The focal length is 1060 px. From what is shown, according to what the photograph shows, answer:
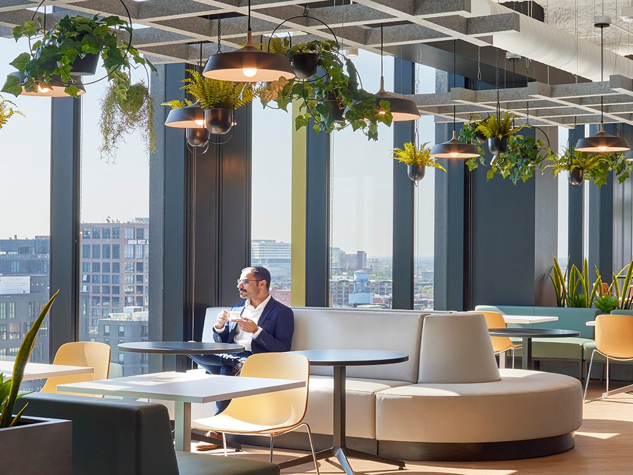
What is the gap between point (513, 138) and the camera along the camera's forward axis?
8.89 m

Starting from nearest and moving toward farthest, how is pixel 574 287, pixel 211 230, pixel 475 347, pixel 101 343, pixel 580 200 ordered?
1. pixel 101 343
2. pixel 475 347
3. pixel 211 230
4. pixel 574 287
5. pixel 580 200

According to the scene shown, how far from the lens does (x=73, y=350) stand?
5.45 m

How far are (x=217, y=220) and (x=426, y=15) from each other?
3.17m

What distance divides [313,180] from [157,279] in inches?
85.1

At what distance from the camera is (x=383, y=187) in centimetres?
1015

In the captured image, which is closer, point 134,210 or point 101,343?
point 101,343

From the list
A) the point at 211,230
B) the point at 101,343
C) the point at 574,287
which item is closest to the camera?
the point at 101,343

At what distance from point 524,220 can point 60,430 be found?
8104mm

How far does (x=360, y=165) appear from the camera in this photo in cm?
986

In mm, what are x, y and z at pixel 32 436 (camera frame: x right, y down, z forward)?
(-825, 578, 3099)

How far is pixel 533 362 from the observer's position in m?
10.2

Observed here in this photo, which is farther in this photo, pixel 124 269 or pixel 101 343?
pixel 124 269

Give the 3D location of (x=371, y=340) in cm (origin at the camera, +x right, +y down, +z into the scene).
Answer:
(35, 66, 678)

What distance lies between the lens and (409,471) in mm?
5811

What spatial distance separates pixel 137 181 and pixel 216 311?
1.09 m

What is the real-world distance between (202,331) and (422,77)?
425 cm

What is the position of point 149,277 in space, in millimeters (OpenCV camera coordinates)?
(-1202, 285, 7633)

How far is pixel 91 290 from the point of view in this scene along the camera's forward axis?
7176mm

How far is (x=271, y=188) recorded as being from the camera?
886cm

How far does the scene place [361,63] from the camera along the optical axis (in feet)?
32.5

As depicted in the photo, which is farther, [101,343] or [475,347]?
[475,347]

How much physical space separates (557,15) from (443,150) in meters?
2.23
